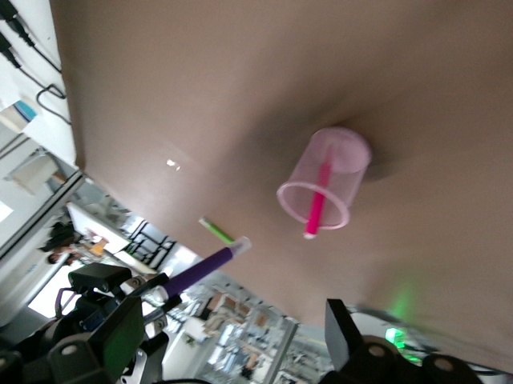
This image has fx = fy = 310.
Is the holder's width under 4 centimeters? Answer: no
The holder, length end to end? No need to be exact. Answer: around 13 centimeters
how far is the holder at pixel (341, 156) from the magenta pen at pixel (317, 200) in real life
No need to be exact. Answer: around 6 centimeters
